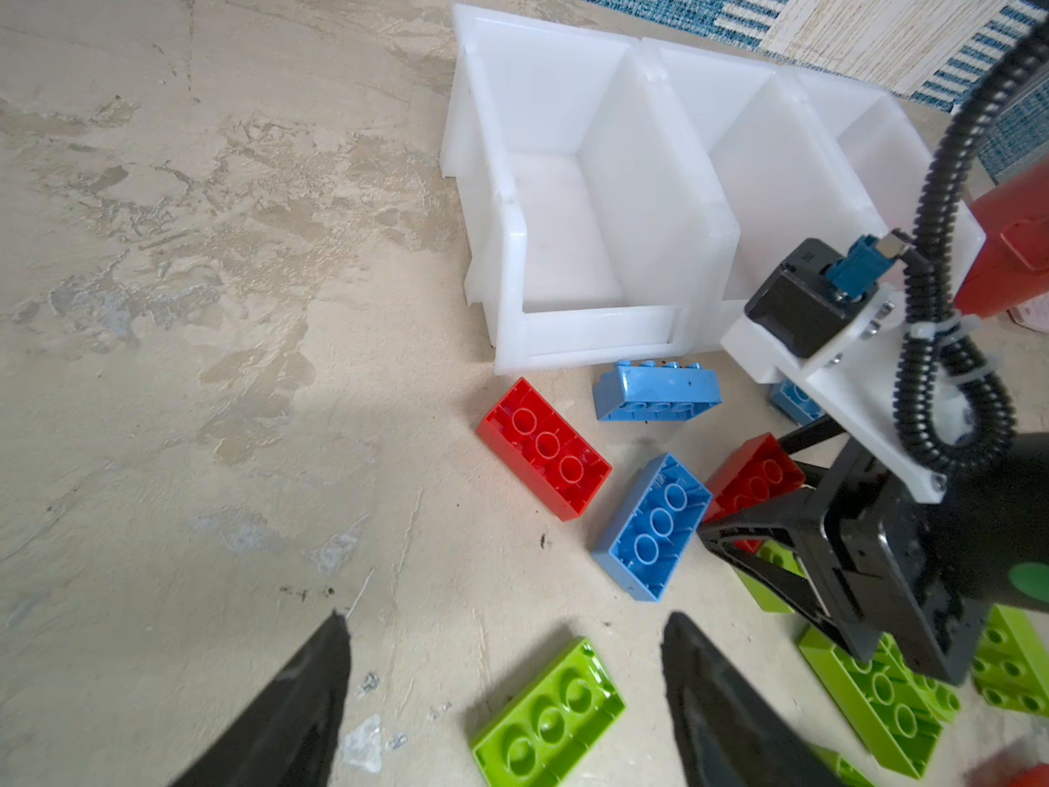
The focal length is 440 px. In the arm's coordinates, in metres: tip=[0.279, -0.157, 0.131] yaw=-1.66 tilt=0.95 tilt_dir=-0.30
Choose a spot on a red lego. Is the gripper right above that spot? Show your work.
Red lego: pixel (558, 465)
Spot straight below the gripper: (427, 621)
Error right in the image ≈ 0.057 m
Error up in the image ≈ 0.063 m
Image right, in the arm's axes = (cos(yaw), sin(yaw)) = (cos(-1.66), sin(-1.66)) = (-0.089, -0.996)
Image up, in the arm's axes = (-sin(yaw), cos(yaw)) = (0.996, -0.089)
Move = error right × image right + error up × image up = 0.057 × (-0.089, -0.996) + 0.063 × (0.996, -0.089) = (0.058, -0.062) m
New position = tip + move = (0.279, -0.157) + (0.058, -0.062) = (0.337, -0.219) m
Length of the move = √(0.058² + (-0.062)²) = 0.085 m
Lined up (within 0.02 m)? 0.085 ≥ 0.02, so no
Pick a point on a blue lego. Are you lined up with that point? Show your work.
Blue lego: pixel (659, 515)
Spot straight below the gripper: (427, 621)
Error right in the image ≈ 0.113 m
Error up in the image ≈ 0.044 m
Image right, in the arm's axes = (cos(yaw), sin(yaw)) = (cos(-1.66), sin(-1.66)) = (-0.089, -0.996)
Image up, in the arm's axes = (-sin(yaw), cos(yaw)) = (0.996, -0.089)
Move = error right × image right + error up × image up = 0.113 × (-0.089, -0.996) + 0.044 × (0.996, -0.089) = (0.034, -0.116) m
New position = tip + move = (0.279, -0.157) + (0.034, -0.116) = (0.313, -0.273) m
Length of the move = √(0.034² + (-0.116)²) = 0.121 m
Lined up (within 0.02 m)? 0.121 ≥ 0.02, so no
